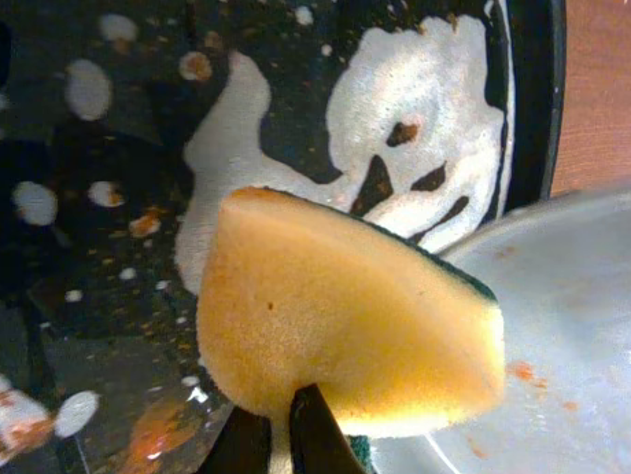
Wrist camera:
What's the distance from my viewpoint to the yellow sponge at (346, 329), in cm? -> Around 8.5cm.
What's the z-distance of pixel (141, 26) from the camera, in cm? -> Around 11.2cm.
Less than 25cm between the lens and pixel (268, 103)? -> Yes.
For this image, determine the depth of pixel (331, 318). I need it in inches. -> Around 3.3in.
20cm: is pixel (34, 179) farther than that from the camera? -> No.
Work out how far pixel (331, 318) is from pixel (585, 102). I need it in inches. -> Around 11.6in.
